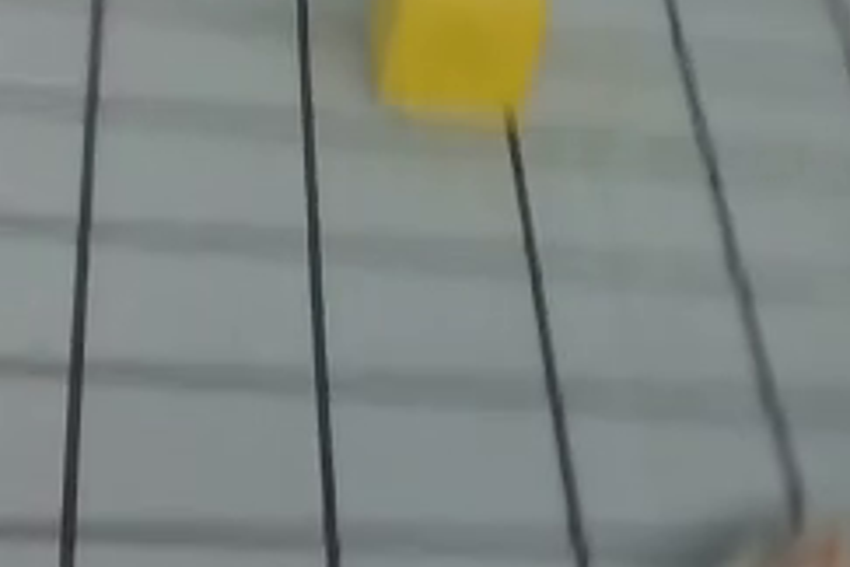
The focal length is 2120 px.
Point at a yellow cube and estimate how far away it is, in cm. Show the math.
Position in the image: (459, 19)
Edges: (377, 7), (544, 22)
Apparent span = sqrt((544 - 377)^2 + (22 - 7)^2) = 168 px
Real span: about 3.8 cm
Depth = focal length * real span / apparent span = 2120 * 3.8 / 168 = 48.0 cm
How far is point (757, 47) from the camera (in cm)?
55.5
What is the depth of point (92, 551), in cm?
39.1
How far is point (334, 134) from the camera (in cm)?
49.0
